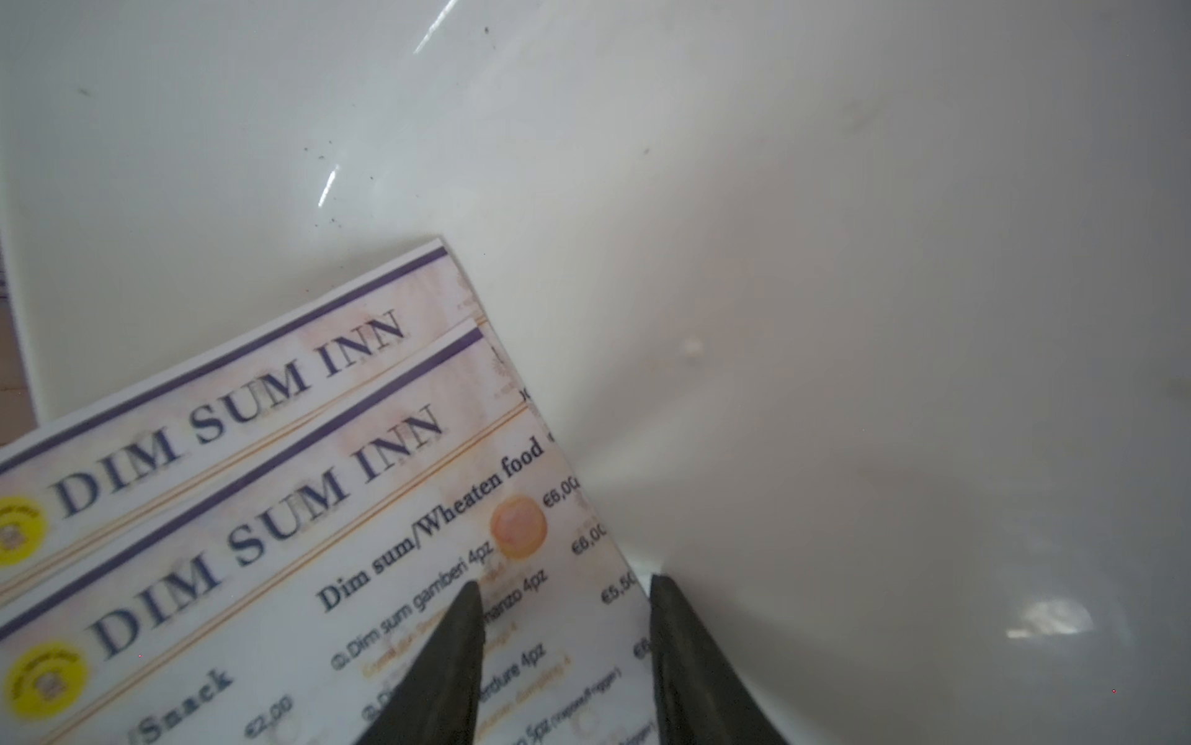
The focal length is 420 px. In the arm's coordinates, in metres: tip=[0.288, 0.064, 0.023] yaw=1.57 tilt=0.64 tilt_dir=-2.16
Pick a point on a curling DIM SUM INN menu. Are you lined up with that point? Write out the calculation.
Curling DIM SUM INN menu: pixel (245, 619)
Spot straight below the gripper: (577, 601)
Error right in the picture: about -0.058 m
Error up in the picture: about -0.001 m
Picture right, in the arm's axes = (cos(yaw), sin(yaw)) = (cos(1.57), sin(1.57)) = (0.001, 1.000)
Picture up, in the arm's axes = (-sin(yaw), cos(yaw)) = (-1.000, 0.001)
Move = error right * picture right + error up * picture up = -0.058 * (0.001, 1.000) + (-0.001) * (-1.000, 0.001) = (0.001, -0.058) m
New position = tip + move = (0.288, 0.064) + (0.001, -0.058) = (0.289, 0.006) m
Length of the move = sqrt(0.001^2 + (-0.058)^2) = 0.058 m
Lined up (within 0.02 m)? 0.058 >= 0.02, so no
